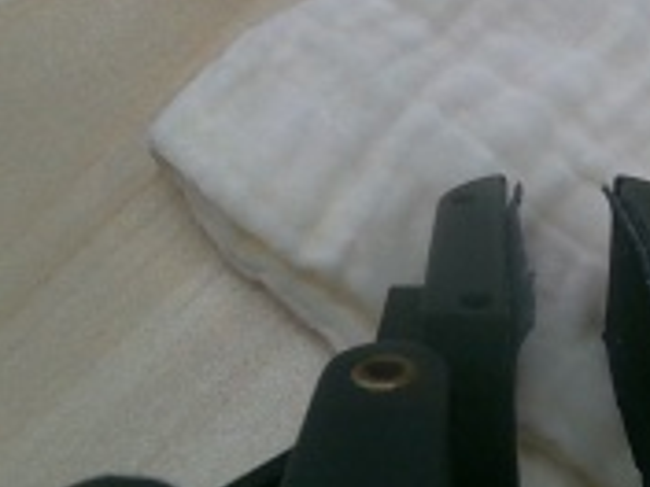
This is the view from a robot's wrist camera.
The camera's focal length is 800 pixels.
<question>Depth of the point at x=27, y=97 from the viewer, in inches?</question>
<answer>Around 5.3 in.</answer>
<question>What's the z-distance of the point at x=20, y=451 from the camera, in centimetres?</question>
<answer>Around 11.3 cm.</answer>
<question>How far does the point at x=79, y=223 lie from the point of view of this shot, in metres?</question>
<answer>Around 0.125 m.</answer>
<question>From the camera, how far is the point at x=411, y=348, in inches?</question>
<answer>Around 2.8 in.</answer>
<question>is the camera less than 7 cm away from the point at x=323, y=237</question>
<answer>No.</answer>
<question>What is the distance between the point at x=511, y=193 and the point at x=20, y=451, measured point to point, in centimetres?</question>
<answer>Around 7.1 cm.</answer>
